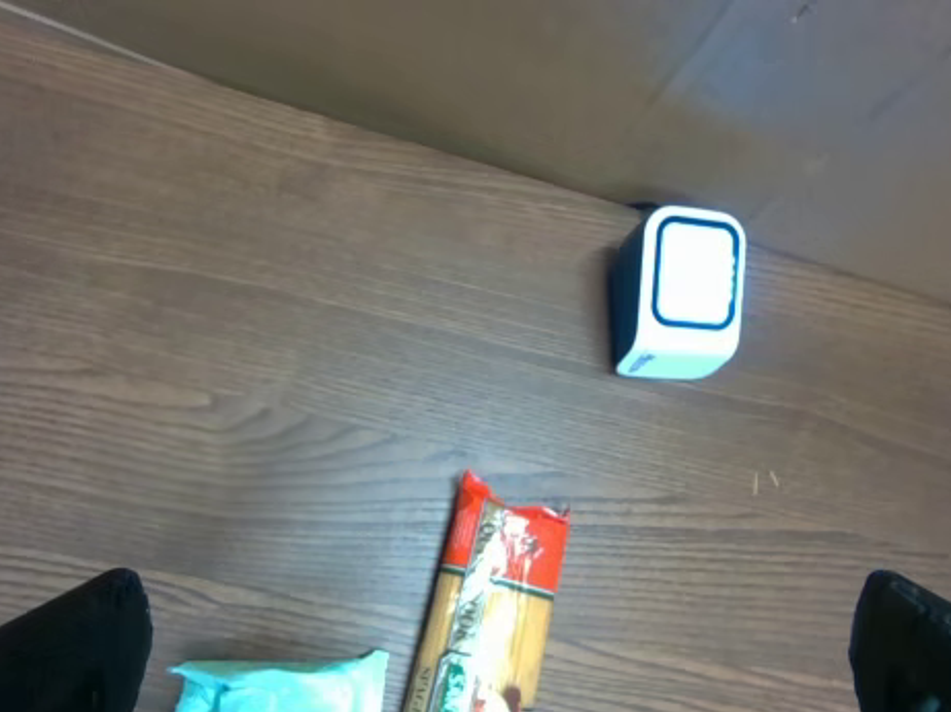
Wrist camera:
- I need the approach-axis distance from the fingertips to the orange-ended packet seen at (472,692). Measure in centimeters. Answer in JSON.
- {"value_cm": 22.4}
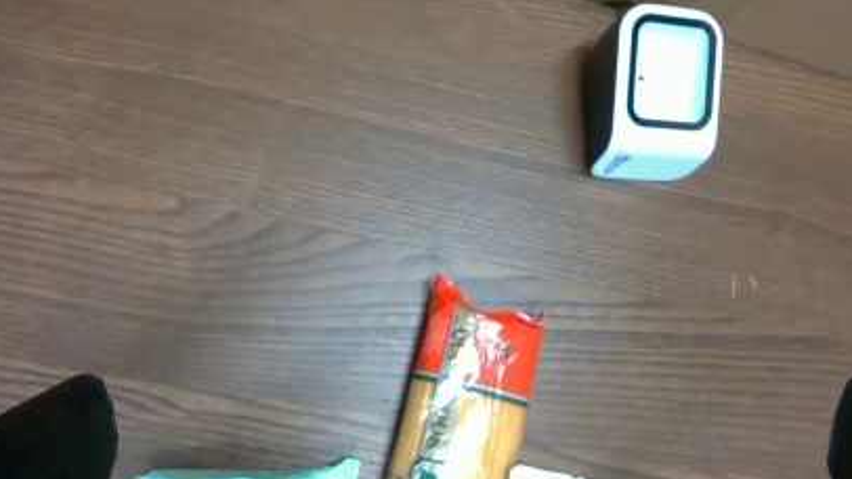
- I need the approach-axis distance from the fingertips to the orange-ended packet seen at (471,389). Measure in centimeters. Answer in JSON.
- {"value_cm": 27.3}
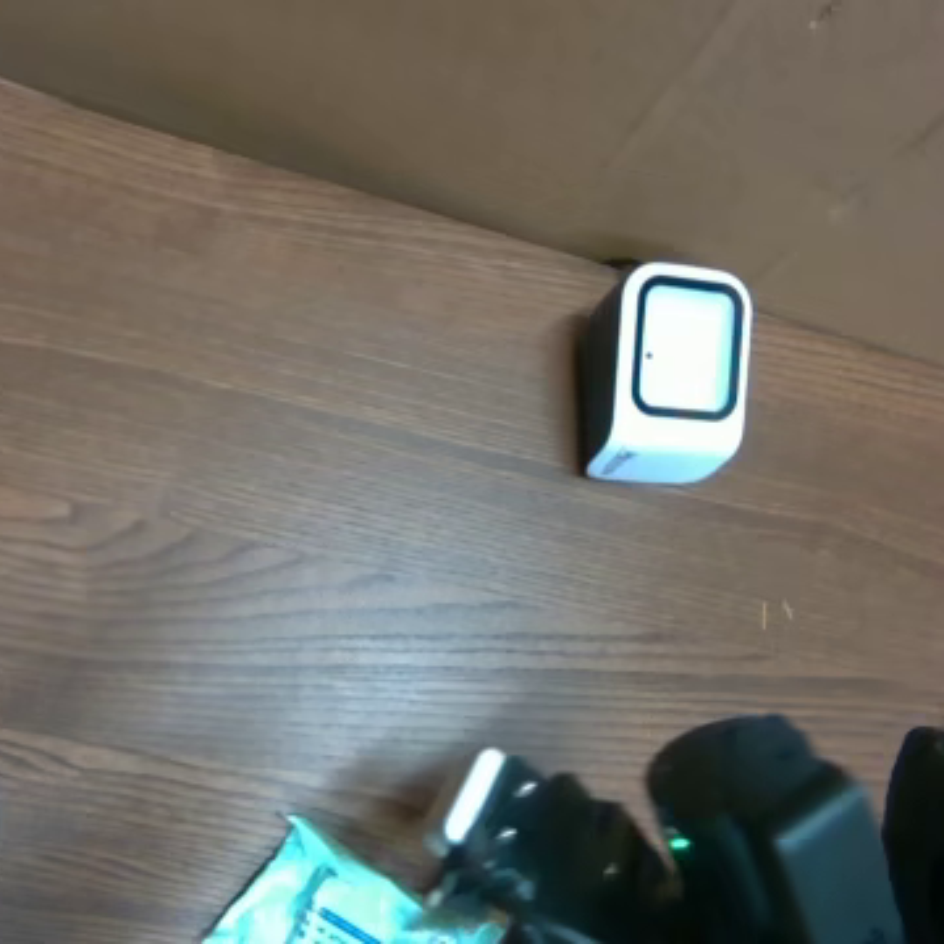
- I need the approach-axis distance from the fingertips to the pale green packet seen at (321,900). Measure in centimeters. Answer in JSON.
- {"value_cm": 23.0}
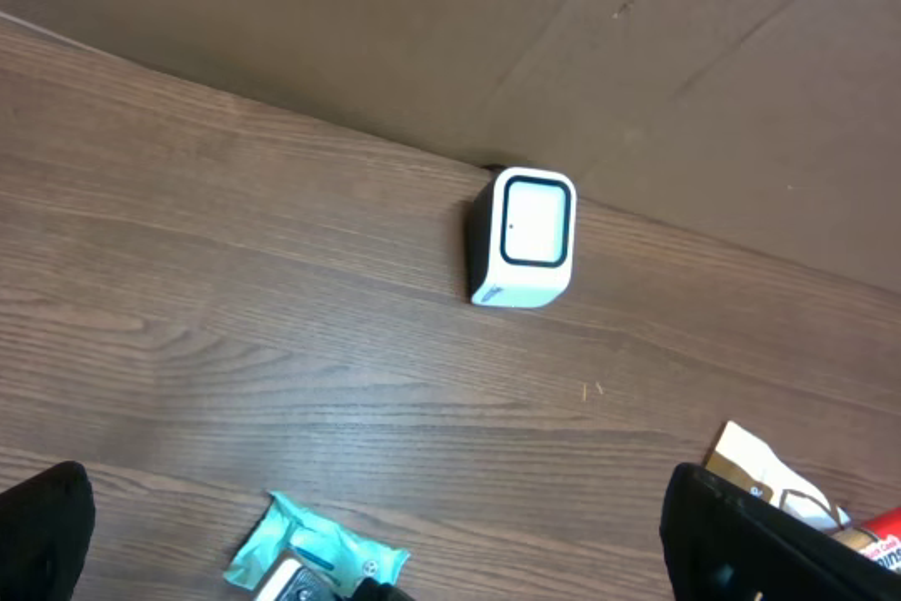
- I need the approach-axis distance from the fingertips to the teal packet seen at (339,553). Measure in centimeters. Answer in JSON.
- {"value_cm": 24.6}
